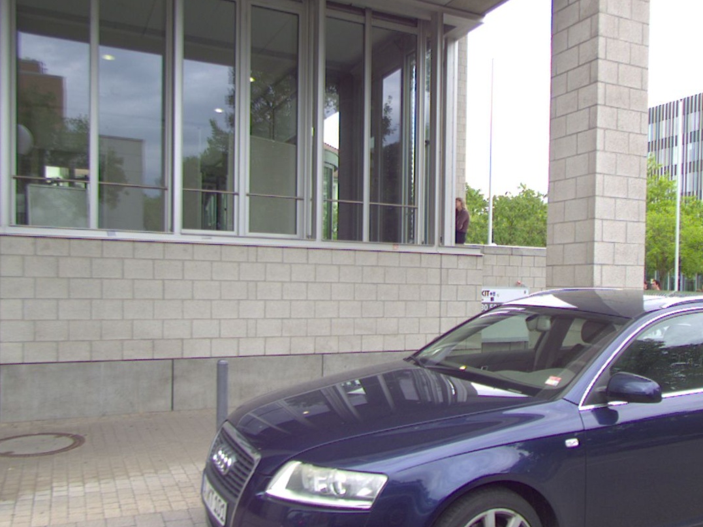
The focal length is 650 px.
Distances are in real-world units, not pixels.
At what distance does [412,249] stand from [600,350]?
4.89 meters

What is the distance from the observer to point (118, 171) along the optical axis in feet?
27.0

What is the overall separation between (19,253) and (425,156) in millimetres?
4930

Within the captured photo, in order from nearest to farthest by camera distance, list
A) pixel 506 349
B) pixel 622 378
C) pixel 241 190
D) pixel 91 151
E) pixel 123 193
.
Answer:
pixel 622 378
pixel 506 349
pixel 91 151
pixel 241 190
pixel 123 193

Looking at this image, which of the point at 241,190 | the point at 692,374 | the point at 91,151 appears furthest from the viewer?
the point at 241,190

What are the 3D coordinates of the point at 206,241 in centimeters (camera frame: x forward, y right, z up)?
(697, -154, 22)

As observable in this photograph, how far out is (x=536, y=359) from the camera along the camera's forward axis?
479cm

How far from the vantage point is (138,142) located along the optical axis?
27.0 ft

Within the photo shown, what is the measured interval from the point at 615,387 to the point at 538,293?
54.3 inches

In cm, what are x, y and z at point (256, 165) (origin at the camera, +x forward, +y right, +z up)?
(867, -126, 124)

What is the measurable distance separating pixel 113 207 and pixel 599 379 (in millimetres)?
6203

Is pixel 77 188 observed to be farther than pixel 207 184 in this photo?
No

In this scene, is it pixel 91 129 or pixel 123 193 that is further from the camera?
pixel 123 193

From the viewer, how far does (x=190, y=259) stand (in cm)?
690

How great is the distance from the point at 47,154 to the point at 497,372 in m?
17.8

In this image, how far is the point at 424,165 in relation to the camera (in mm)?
8655

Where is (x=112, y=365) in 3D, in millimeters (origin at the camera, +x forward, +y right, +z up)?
(6573, -2417, -998)

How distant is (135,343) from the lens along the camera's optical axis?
666 centimetres

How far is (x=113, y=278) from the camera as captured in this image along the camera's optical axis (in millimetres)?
6609

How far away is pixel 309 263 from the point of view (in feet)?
24.4

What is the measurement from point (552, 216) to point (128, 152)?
5190 mm

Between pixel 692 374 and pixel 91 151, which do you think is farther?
pixel 91 151

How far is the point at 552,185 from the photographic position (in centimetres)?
637
